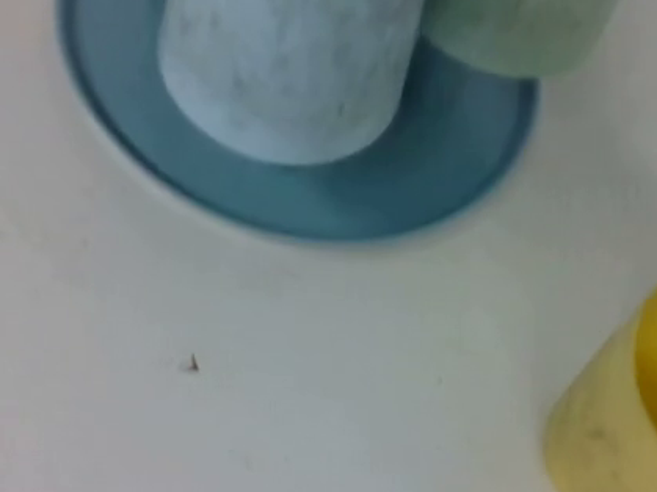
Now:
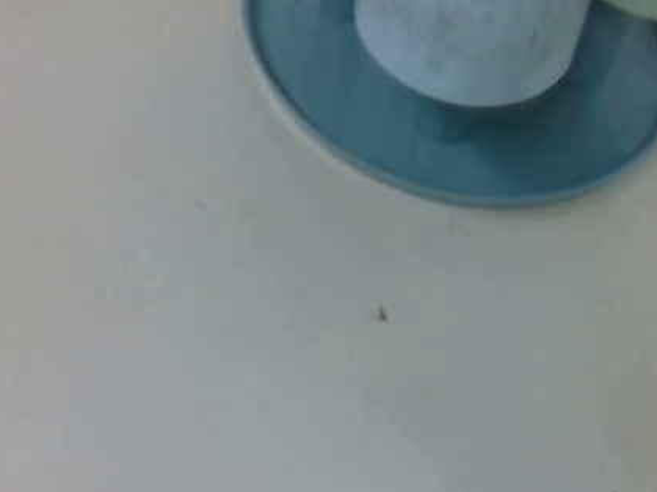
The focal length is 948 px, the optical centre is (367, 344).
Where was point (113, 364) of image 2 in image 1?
out of view
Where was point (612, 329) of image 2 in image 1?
[432, 395]
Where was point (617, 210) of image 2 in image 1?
[452, 263]
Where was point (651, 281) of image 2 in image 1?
[478, 343]
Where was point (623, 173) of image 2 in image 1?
[464, 221]
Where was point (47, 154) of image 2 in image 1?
out of view
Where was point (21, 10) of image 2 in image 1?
out of view
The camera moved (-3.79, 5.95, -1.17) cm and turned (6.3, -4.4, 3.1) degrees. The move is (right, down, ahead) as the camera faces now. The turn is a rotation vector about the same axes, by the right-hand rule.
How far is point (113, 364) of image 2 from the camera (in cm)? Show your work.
Match in image 1: out of view, so can't triangulate
Depth ~ 31.3 cm
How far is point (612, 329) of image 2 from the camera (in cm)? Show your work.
Match in image 1: (432, 395)
Lens distortion: small
With the camera's turn undone = (432, 395) rotated by (-6.3, 4.4, -3.1) degrees = (513, 496)
Disparity in y = 496 - 329 = 167 px
Pixels from centre = 496 - 344 = 152 px
Depth = (focal length * move down - pixels from centre * move ahead) / disparity = (948 * 5.95 - 152 * (-1.17)) / 167 = (5640.6 - (-177.84)) / 167 = 5818.44 / 167 = 34.8 cm
